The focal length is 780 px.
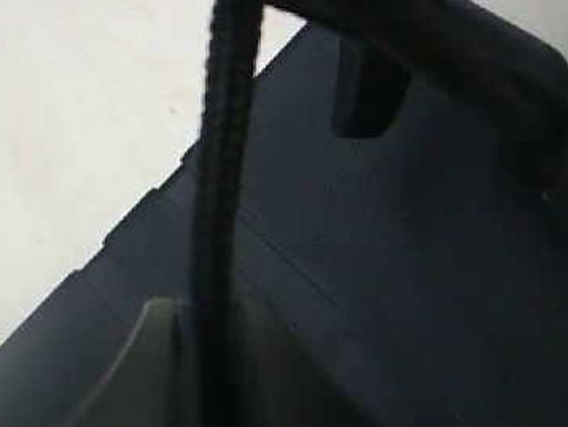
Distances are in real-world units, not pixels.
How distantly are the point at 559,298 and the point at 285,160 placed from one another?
0.09 m

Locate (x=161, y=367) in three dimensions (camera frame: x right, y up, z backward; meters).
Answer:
(-0.016, -0.020, -0.100)

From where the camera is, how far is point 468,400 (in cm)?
21.3

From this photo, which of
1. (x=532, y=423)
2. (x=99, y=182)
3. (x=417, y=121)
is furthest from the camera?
(x=99, y=182)

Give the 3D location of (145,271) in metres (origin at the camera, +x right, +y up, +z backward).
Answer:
(-0.044, -0.019, -0.248)

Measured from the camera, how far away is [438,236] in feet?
0.75

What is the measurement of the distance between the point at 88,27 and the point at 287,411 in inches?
13.26

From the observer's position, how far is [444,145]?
238 millimetres

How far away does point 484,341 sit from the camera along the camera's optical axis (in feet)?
0.71

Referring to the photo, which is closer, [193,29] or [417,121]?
[417,121]

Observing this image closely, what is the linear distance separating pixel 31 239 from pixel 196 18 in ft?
0.42

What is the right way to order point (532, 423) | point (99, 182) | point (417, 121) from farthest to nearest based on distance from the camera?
1. point (99, 182)
2. point (417, 121)
3. point (532, 423)

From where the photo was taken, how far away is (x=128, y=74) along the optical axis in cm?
36.6

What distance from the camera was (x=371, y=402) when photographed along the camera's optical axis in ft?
0.72

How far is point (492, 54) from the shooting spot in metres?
0.24

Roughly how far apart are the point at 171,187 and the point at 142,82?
0.12 metres

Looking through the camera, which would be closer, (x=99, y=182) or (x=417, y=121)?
(x=417, y=121)

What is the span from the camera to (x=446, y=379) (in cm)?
21.6

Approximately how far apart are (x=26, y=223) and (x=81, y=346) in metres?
0.13

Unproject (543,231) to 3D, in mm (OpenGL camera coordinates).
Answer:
(70, -5, -223)

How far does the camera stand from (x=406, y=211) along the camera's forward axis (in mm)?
234

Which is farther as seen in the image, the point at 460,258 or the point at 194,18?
the point at 194,18
